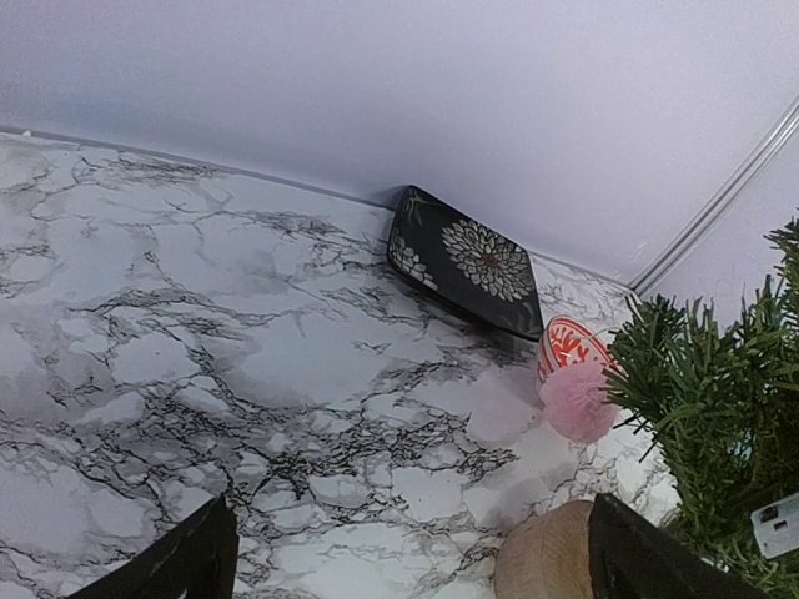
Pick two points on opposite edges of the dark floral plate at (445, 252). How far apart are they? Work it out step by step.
True size ≈ 19.5 cm
Opposite edges: (393, 223), (538, 306)
Size in pixels = √((538 − 393)² + (306 − 223)²) = 167 px
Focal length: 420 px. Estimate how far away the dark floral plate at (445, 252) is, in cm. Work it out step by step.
Depth = focal length × true size / size in pixels = 420 × 19.5 / 167 = 49.0 cm
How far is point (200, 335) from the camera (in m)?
0.268
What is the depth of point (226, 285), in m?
0.309
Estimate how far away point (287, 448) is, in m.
0.247
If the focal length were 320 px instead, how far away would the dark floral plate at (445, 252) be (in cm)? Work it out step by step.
Depth = focal length × true size / size in pixels = 320 × 19.5 / 167 = 37.4 cm
